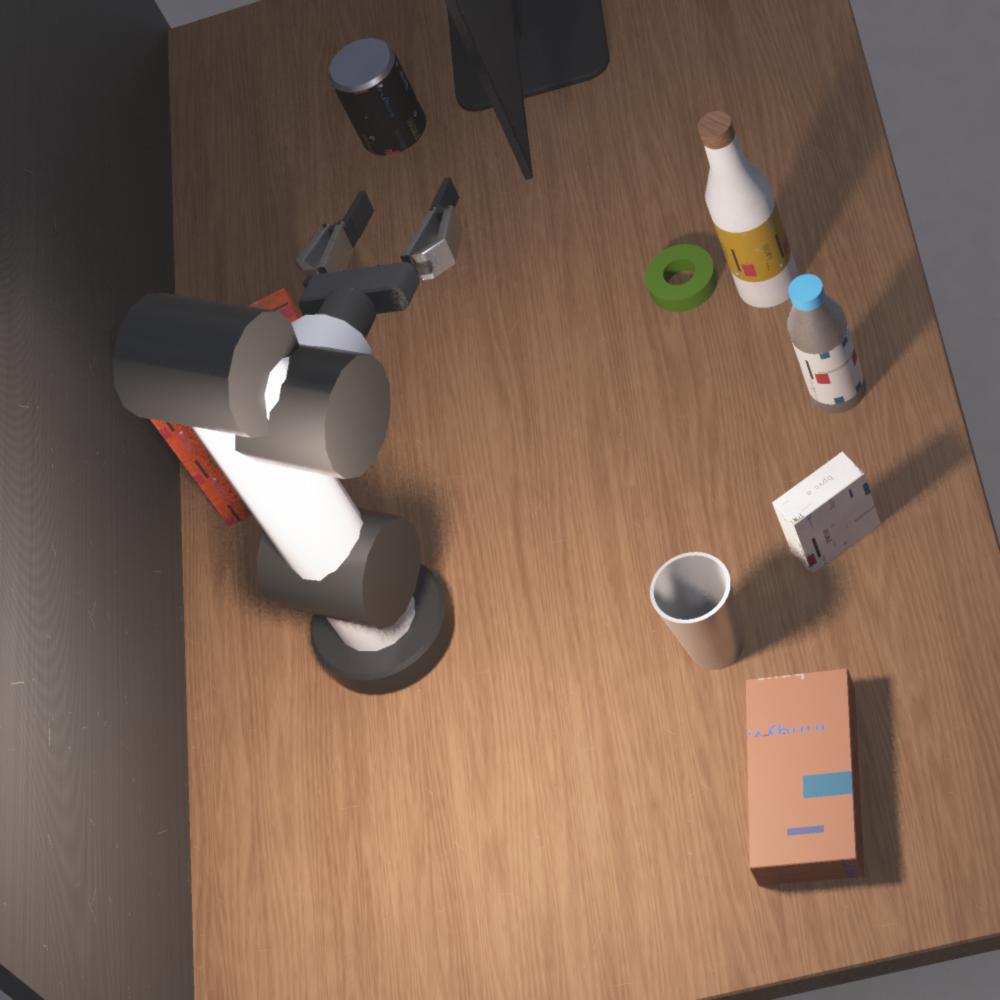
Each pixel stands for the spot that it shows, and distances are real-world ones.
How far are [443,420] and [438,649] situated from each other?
0.881ft

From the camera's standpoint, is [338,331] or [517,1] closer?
[338,331]

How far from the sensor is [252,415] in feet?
5.916

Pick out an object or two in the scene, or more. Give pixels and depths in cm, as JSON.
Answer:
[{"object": "bottle", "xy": [745, 217], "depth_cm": 213.4}]

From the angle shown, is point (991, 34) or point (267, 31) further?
point (991, 34)

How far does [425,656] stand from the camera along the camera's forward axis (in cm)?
211.1

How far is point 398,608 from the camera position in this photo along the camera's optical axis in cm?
206.4

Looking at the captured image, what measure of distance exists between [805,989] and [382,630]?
49.4cm

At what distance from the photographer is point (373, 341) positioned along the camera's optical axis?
2369 millimetres

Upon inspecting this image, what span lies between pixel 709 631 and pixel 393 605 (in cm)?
28.1

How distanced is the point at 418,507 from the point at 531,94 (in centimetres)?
51.3

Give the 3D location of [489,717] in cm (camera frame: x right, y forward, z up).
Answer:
(-0.9, 208.7, -19.3)

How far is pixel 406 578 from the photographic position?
2.068m

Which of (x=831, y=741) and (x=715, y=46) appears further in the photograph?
(x=715, y=46)

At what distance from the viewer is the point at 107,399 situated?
7.220 ft

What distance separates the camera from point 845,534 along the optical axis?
205.3 centimetres

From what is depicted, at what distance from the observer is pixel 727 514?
83.74 inches

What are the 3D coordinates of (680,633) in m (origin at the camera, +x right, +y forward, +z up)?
(0.153, 1.984, -0.113)
